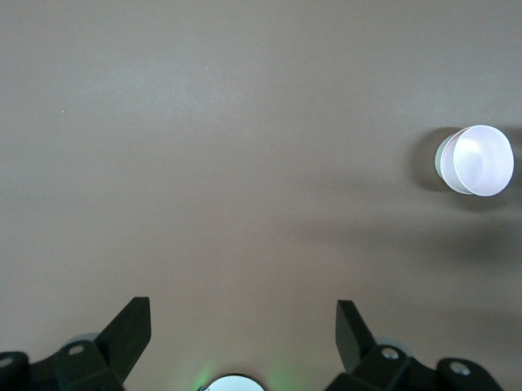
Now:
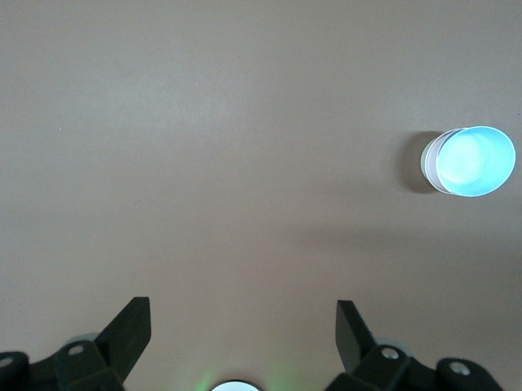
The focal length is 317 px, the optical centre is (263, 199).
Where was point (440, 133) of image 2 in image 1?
[458, 129]
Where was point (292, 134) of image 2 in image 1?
[304, 126]
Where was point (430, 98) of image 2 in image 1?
[449, 93]
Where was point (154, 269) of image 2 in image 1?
[156, 259]
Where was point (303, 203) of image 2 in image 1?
[312, 197]
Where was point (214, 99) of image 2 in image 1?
[225, 86]
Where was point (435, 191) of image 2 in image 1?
[448, 190]
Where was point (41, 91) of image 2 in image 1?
[42, 70]
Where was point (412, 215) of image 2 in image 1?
[424, 213]
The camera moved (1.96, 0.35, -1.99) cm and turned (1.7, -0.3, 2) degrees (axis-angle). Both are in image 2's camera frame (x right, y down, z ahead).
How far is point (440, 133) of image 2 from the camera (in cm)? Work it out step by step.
In image 1: (458, 129)
Lens distortion: small
Without the rotation = (458, 129) rotated by (-1.7, 0.3, -2) degrees = (457, 132)
Parallax in x = 457 - 440 = 17 px
Pixels from centre = 457 - 263 = 194 px
Depth = (focal length · move right - pixels from centre · move ahead) / parallax = (317 · 1.96 - 194 · (-1.99)) / 17 = (621.32 - (-386.06)) / 17 = 1007.38 / 17 = 59.3 cm
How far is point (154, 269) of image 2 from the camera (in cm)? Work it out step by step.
In image 1: (156, 259)
Lens distortion: small
Without the rotation = (156, 259) rotated by (-1.7, 0.3, -2) degrees = (160, 272)
Parallax in x = 160 - 154 = 6 px, too small to triangulate
Depth ≈ 66.4 cm
